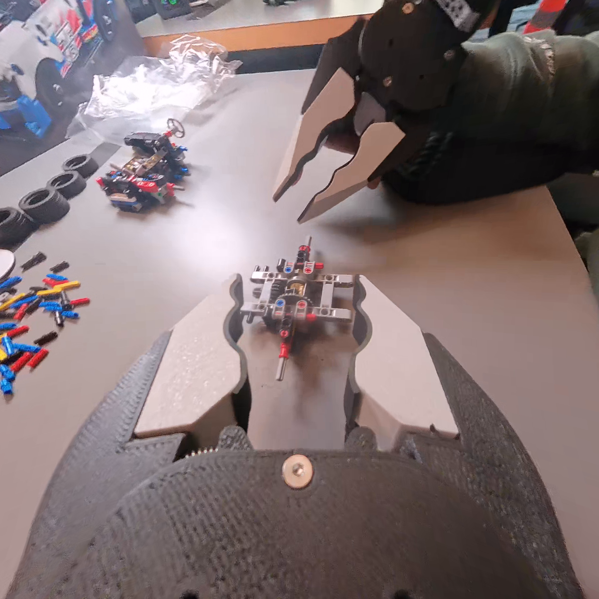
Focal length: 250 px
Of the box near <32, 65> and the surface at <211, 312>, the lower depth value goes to the surface at <211, 312>.
